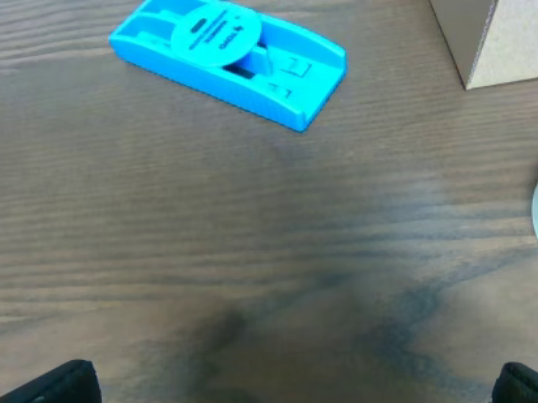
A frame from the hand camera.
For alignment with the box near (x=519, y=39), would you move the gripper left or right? right
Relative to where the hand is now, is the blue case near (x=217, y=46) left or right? left
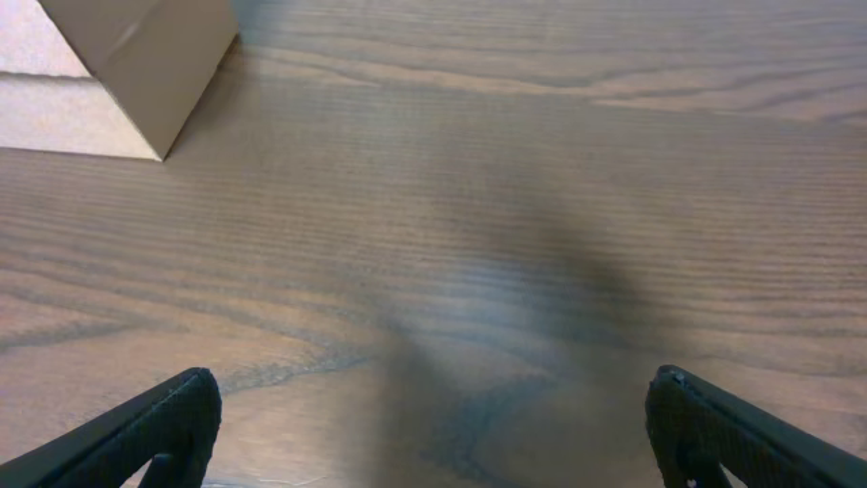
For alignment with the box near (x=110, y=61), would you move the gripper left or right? left
